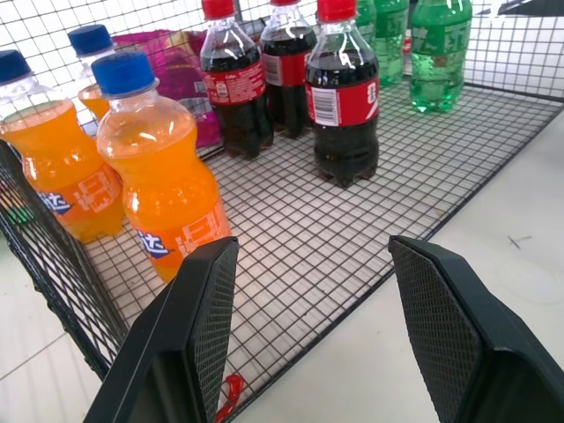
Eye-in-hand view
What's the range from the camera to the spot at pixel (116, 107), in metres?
roughly 0.184 m

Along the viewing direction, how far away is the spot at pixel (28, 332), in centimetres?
roughly 25.6 cm

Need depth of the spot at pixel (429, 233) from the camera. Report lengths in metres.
roughly 0.262 m

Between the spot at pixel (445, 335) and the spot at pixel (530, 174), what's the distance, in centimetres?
roughly 30.3 cm

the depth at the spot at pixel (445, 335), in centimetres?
roughly 7.2 cm

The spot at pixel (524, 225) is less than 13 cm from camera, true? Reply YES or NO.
NO

